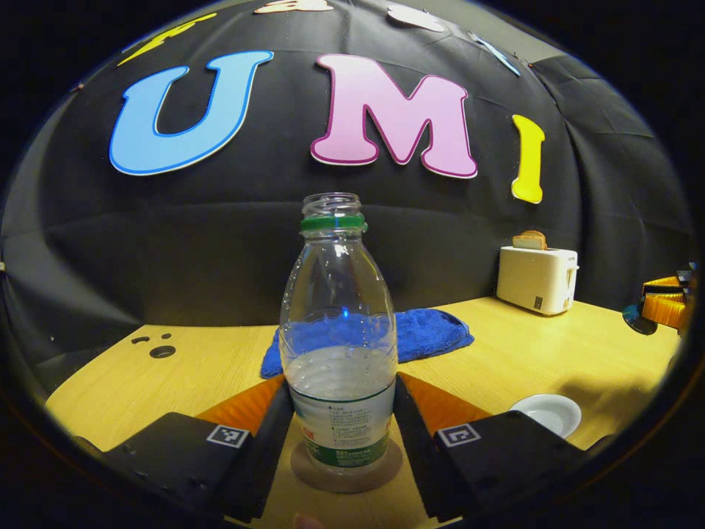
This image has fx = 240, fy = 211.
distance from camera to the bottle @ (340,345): 0.09 m
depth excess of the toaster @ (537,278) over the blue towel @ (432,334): 0.07 m
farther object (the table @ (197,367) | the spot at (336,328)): the table @ (197,367)
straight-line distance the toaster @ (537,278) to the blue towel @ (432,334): 0.31 m
